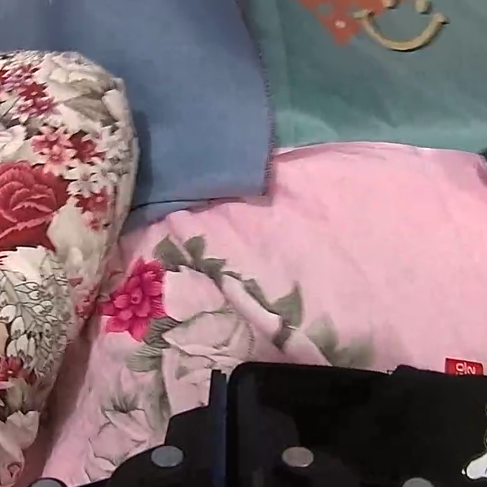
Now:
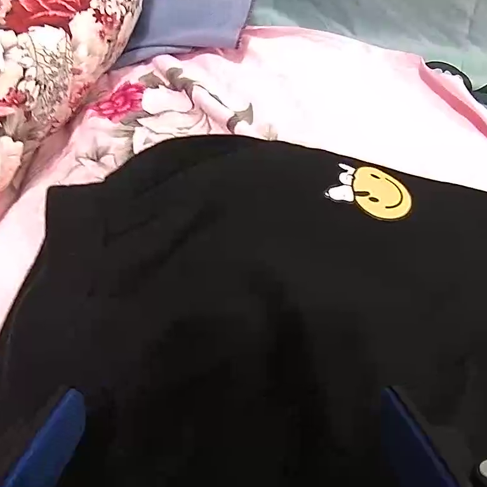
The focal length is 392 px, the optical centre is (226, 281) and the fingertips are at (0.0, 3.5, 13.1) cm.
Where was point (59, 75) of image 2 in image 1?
[54, 308]
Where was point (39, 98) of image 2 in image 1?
[37, 351]
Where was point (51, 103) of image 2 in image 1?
[54, 345]
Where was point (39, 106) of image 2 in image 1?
[41, 359]
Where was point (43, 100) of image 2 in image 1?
[43, 350]
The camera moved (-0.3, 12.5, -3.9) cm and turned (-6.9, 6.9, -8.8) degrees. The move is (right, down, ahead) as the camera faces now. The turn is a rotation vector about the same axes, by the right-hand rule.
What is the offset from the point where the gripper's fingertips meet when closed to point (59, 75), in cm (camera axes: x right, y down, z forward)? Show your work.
In image 1: (54, 308)
Lens distortion: too large to triangulate
Estimated depth ~ 24.4 cm
Right of the camera ~ -12.5 cm
Down from the camera ~ -15.3 cm
From the fingertips = (right, down, depth) - fingertips = (-12.5, -15.3, 24.4) - (0.0, 3.5, 13.1) = (-12.5, -18.8, 11.3) cm
Between the fingers? no
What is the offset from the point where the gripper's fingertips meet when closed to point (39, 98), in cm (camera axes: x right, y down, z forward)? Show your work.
In image 1: (37, 351)
Lens distortion: too large to triangulate
Estimated depth ~ 23.0 cm
Right of the camera ~ -13.2 cm
Down from the camera ~ -12.8 cm
From the fingertips = (right, down, depth) - fingertips = (-13.2, -12.8, 23.0) - (0.0, 3.5, 13.1) = (-13.2, -16.3, 9.9) cm
Between the fingers? no
